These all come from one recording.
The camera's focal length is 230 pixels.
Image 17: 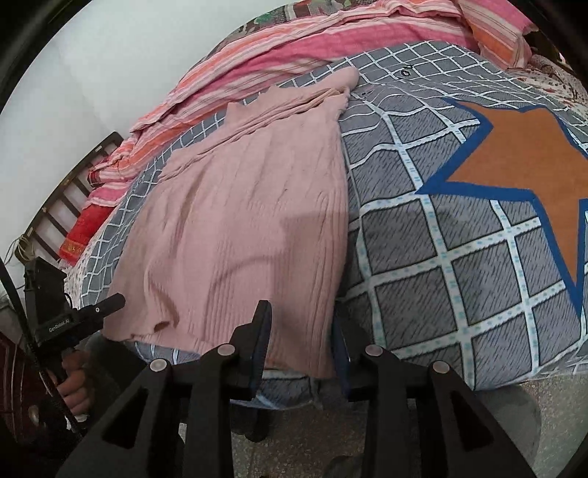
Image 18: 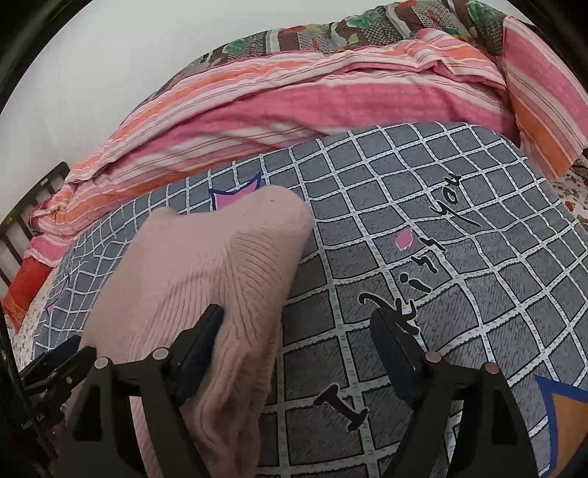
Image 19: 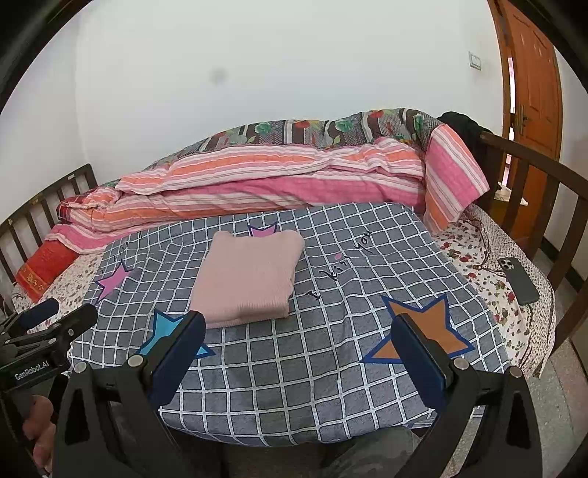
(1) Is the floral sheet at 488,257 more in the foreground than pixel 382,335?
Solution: No.
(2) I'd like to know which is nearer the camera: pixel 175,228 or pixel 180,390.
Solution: pixel 180,390
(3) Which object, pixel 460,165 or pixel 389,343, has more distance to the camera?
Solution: pixel 460,165
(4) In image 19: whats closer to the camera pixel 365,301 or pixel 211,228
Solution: pixel 365,301
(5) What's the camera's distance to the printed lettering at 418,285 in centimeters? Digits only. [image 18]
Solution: 13.5
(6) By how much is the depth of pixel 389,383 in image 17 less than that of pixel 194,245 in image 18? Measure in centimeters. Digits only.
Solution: 10.7
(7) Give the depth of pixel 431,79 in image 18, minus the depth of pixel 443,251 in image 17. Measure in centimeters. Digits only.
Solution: 12.6
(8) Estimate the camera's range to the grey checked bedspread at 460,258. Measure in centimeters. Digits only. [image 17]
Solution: 8.8
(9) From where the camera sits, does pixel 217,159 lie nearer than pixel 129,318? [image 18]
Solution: No.
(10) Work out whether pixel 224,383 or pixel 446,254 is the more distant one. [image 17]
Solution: pixel 446,254
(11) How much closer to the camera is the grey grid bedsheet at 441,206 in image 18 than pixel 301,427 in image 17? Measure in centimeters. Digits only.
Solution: 26.4
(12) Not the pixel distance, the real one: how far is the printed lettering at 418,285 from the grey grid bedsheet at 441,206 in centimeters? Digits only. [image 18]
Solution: 10.7
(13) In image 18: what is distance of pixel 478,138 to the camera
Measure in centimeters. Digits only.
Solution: 20.6
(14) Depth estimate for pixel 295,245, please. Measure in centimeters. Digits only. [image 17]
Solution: 12.2
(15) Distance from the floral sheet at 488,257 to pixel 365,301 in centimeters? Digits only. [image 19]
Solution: 35.2
